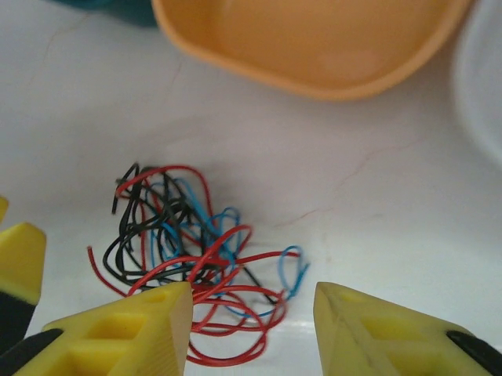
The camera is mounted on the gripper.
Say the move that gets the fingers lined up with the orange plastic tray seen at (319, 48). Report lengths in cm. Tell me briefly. Go 4.4 cm right and 6.3 cm up.
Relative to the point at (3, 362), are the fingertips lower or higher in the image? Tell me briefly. The fingertips are higher in the image.
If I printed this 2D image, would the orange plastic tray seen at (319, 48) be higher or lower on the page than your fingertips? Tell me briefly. In the 2D image, the orange plastic tray seen at (319, 48) appears higher than the fingertips.
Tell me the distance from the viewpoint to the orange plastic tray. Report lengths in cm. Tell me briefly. Around 20.3 cm.
